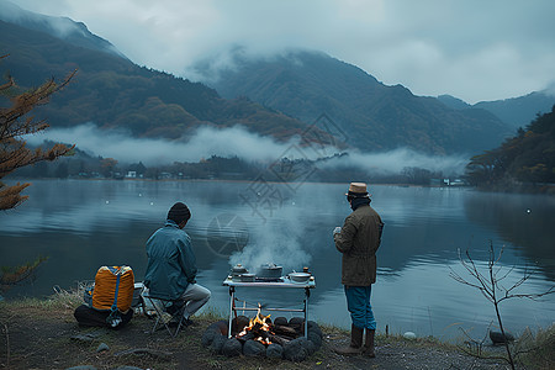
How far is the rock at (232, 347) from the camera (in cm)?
468.9
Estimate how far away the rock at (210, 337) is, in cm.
498.0
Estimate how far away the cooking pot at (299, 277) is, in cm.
514.8
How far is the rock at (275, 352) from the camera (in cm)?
463.7
